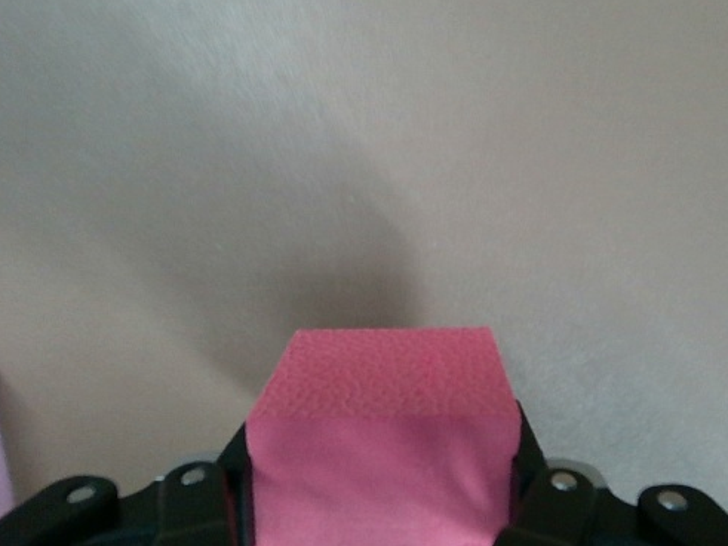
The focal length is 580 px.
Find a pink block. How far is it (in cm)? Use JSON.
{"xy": [384, 431], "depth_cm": 12.4}
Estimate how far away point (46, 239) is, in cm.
21.2
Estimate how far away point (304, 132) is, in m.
0.217
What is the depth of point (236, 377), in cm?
22.2
